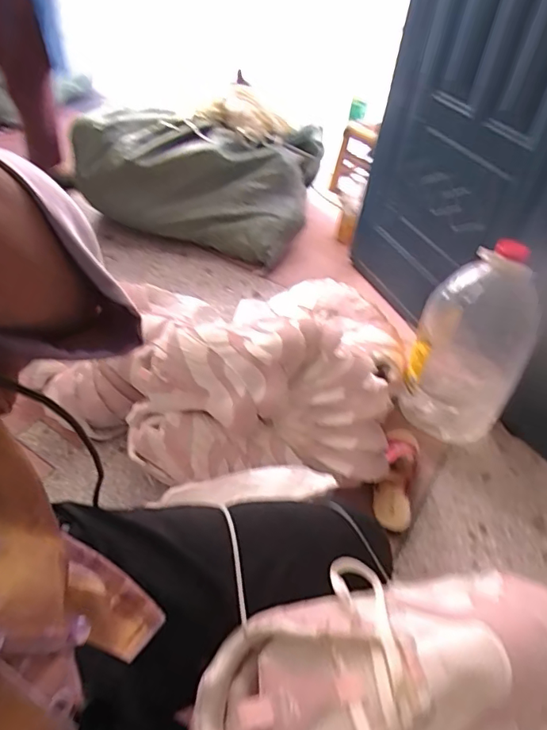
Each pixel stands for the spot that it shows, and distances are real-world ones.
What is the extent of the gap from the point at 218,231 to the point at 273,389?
0.742m

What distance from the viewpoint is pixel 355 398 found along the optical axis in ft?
2.682

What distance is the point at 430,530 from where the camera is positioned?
91.8 centimetres

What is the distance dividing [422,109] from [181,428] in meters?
0.864

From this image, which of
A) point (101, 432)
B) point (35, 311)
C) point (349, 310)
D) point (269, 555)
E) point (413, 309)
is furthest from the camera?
point (413, 309)

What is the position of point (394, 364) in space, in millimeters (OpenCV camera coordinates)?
(244, -1, 1012)

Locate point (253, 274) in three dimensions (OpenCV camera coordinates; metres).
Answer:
(-0.056, -0.251, 1.398)

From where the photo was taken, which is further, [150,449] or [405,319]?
[405,319]

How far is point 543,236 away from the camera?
978 millimetres

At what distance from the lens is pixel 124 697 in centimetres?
30.7

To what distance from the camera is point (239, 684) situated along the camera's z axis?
36.7 cm

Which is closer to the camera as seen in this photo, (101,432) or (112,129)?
(101,432)

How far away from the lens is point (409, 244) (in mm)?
1199

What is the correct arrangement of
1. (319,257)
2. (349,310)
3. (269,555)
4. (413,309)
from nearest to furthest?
(269,555)
(349,310)
(413,309)
(319,257)

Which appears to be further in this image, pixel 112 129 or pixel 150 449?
pixel 112 129

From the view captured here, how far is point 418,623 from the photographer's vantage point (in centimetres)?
36.8

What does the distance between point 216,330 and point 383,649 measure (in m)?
0.588

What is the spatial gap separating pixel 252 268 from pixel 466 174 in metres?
0.602

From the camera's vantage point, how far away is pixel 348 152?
1.688 m

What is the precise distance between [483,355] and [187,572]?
2.602 feet

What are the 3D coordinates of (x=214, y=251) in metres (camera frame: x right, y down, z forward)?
(-0.168, -0.324, 1.424)

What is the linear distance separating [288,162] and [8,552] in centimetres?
136.9

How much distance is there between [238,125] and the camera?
1339 millimetres
